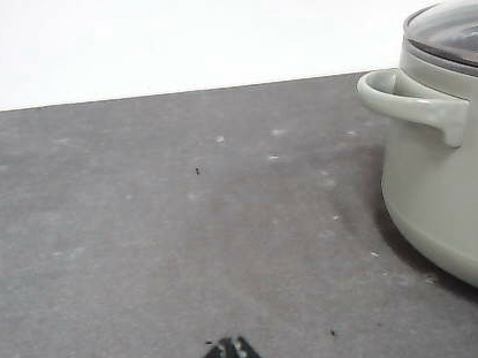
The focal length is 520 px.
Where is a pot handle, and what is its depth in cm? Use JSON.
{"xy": [442, 111], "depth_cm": 26.5}
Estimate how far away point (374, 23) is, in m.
0.74
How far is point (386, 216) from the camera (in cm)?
41.0
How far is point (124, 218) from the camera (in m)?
0.45
